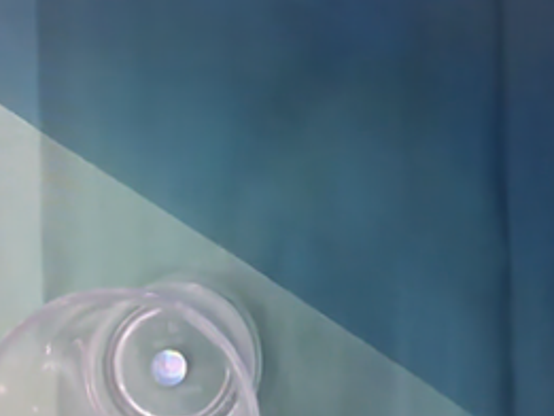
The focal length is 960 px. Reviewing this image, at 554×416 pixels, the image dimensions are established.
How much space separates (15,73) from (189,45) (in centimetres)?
7.7

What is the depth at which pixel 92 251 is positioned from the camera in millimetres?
425

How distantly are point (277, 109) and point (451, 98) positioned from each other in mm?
77

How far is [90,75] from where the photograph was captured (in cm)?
42.5

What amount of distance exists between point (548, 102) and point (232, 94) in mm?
139

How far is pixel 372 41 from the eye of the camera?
0.42 metres

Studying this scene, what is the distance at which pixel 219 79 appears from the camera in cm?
42.2

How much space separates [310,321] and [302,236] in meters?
0.04

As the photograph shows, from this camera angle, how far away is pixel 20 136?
42.6cm

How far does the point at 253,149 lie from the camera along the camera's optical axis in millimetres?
422

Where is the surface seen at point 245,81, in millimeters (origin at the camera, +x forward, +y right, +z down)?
(422, -14, -56)

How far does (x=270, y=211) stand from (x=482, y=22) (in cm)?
12.5

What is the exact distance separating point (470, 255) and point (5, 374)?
209 mm

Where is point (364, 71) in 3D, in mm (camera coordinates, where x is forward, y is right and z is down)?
(419, 38, -60)

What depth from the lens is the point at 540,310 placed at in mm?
417

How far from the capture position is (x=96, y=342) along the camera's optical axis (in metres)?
0.42

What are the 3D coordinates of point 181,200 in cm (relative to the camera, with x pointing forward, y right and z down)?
(42.3, -4.2, -0.3)

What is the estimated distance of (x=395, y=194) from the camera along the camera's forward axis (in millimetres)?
419
